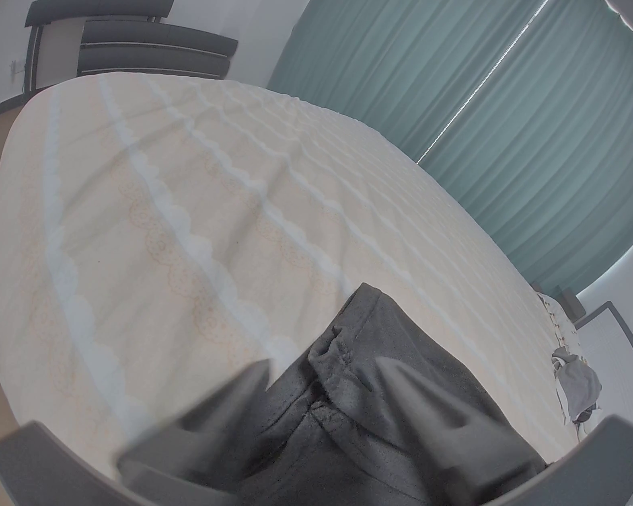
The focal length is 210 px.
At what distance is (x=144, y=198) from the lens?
0.389 ft

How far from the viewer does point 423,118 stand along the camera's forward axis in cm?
122.6

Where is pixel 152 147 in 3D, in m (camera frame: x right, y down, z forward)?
(-0.151, -0.098, 0.151)

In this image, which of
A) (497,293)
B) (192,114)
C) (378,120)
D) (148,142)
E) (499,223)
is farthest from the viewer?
(378,120)

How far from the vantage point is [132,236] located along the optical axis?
10.0 cm

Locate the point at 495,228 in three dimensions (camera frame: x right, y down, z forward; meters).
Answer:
(1.306, -0.187, 1.222)

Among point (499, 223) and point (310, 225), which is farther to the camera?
point (499, 223)

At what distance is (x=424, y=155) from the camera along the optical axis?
1.337m

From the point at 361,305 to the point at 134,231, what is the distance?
0.154 m

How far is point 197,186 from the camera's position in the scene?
150 mm

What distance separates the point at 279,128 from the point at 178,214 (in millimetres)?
275

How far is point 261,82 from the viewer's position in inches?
65.08

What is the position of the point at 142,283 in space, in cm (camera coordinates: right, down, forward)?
(-9.1, 1.5, 9.0)

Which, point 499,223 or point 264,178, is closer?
point 264,178

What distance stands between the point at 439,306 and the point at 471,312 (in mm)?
90

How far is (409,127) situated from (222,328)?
170.4cm

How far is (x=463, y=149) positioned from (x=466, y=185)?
0.834ft

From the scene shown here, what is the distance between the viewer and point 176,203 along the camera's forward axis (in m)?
0.131

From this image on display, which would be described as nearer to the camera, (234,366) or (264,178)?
(234,366)

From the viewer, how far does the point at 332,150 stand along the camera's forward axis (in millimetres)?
380

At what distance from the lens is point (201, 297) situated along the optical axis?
103 millimetres

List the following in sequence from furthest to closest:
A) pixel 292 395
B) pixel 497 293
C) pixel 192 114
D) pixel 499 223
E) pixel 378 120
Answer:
pixel 378 120, pixel 499 223, pixel 497 293, pixel 192 114, pixel 292 395

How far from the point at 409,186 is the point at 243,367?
1.851 ft
